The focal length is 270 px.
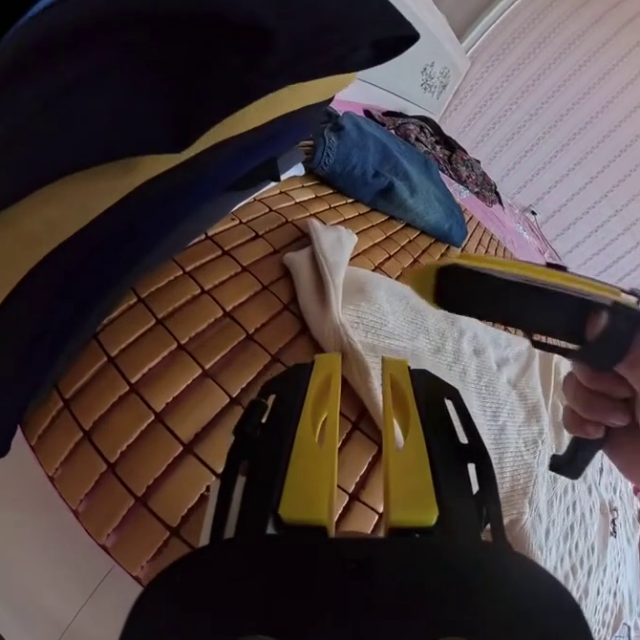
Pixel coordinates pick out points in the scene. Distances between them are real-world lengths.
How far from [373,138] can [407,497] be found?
0.529 meters

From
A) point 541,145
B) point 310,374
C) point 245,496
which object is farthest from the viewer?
point 541,145

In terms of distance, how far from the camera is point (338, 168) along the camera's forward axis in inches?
15.41

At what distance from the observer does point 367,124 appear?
17.73 inches

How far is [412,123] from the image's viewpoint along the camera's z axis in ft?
3.163

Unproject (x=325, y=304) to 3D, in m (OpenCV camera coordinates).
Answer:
(0.005, -0.015, 0.249)

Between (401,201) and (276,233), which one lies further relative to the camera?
(401,201)

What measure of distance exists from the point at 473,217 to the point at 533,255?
19.19 inches

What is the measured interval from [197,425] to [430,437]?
151mm

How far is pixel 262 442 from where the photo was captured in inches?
3.04

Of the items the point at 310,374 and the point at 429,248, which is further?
the point at 429,248

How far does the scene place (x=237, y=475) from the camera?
68 millimetres

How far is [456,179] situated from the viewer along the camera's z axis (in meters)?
0.909

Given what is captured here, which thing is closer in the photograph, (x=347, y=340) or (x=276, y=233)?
(x=347, y=340)

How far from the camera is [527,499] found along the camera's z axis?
185 mm

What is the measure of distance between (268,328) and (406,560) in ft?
0.664

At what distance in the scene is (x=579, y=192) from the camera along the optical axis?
3.920ft

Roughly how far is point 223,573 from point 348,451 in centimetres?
15.6

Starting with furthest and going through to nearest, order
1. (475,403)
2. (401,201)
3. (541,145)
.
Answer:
(541,145) > (401,201) > (475,403)

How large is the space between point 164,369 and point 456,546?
0.644ft

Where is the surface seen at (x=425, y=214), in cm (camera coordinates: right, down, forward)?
(16.8, -17.9, 40.8)

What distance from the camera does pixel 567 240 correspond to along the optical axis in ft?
4.613

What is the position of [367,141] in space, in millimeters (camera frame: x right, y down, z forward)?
(70, -313, 414)
